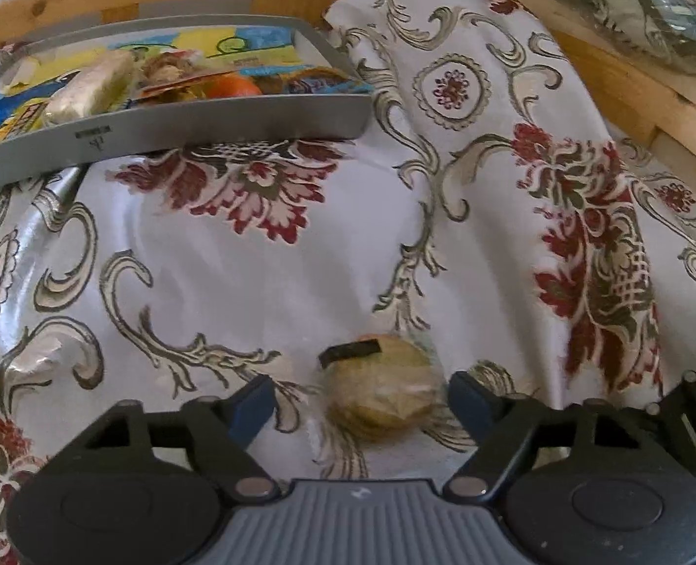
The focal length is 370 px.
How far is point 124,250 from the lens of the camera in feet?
0.525

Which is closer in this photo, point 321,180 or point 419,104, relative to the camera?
point 321,180

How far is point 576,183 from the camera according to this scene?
0.198 metres

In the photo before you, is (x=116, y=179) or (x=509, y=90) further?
(x=509, y=90)

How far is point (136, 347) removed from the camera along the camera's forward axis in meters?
0.153

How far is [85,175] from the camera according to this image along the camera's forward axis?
7.03 inches

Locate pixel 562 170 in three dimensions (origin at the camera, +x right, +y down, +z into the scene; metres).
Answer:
(0.141, -0.075, 0.203)

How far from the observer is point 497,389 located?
17.1cm

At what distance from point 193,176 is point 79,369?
0.398 ft

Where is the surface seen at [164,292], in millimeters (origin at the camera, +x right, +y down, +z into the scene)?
(-91, 4, 166)

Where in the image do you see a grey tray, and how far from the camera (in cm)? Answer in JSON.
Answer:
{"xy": [171, 132], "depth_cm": 19.0}

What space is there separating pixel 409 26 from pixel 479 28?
0.076 metres

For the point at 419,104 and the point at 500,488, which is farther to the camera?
the point at 419,104

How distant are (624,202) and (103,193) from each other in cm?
30.0

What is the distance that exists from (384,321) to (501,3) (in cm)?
33.6

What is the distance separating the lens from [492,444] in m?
0.070

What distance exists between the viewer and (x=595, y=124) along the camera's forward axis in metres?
0.188

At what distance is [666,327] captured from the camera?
0.153 metres
